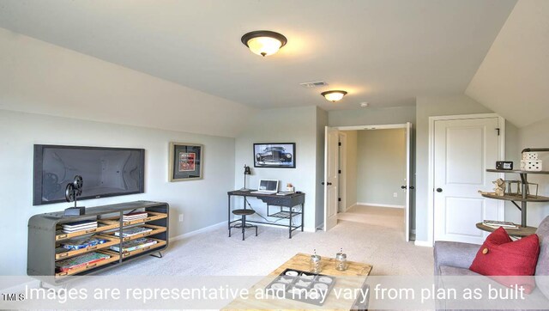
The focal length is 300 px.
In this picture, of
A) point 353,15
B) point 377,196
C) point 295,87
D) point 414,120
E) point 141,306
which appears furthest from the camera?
point 377,196

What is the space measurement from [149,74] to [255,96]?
163cm

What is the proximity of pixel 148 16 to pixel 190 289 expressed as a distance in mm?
2459

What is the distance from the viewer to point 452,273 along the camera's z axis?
2225 mm

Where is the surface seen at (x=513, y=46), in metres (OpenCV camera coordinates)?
(1.82, -0.82, 2.26)

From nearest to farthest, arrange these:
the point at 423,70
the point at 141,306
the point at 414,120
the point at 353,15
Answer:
the point at 353,15
the point at 141,306
the point at 423,70
the point at 414,120

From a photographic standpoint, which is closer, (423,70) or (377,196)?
(423,70)

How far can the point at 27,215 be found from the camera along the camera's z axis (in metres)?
2.99

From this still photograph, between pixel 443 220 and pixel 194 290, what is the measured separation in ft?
11.9

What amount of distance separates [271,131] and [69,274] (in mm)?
3817

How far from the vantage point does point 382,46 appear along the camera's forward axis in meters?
2.55

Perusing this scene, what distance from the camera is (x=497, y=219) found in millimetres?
4094

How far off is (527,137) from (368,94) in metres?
1.96

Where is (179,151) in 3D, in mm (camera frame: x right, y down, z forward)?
(-1518, -62, 4758)

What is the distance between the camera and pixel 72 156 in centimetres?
333

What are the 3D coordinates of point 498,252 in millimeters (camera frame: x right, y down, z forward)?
(1609, 692, 2131)

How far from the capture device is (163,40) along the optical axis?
97.7 inches

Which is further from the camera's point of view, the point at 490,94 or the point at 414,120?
the point at 414,120

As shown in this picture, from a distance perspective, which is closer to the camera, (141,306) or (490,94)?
(141,306)

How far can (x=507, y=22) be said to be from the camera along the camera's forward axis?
2.04 m

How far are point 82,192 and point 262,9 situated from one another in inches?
116

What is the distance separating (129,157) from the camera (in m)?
3.97

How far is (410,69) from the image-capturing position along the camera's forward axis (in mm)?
3154
